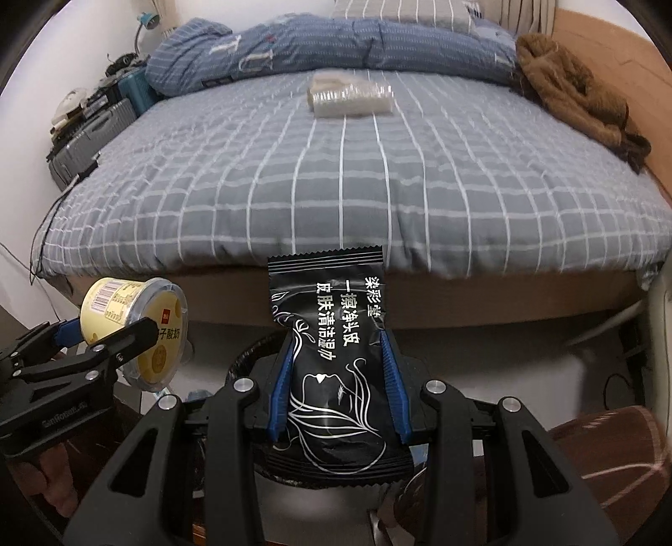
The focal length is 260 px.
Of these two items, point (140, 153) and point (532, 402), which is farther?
point (532, 402)

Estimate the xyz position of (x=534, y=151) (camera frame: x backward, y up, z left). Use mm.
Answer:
(-319, 211, -331)

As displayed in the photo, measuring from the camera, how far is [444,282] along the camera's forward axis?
1.053ft

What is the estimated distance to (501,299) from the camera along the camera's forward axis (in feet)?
1.176

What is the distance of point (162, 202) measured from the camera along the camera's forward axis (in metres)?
0.275

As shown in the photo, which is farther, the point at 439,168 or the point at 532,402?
the point at 532,402

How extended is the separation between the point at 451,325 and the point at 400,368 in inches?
15.69

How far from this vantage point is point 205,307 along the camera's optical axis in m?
0.416

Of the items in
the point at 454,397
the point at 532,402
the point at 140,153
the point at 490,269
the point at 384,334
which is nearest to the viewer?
the point at 454,397

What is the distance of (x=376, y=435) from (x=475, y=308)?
361 mm

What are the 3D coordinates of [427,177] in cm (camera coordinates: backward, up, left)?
(-26.5, 10.8, -9.5)

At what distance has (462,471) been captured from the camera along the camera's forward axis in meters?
0.040

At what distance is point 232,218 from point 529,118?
70.5cm

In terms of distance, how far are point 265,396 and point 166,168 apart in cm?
41.7

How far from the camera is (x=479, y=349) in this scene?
64.3cm

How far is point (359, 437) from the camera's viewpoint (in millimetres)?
84

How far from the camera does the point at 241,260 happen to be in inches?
10.75

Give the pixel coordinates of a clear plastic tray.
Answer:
(350, 98)

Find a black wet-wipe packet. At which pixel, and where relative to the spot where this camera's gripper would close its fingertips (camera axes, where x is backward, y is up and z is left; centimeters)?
[332, 361], offset (2.2, -0.1, 0.5)
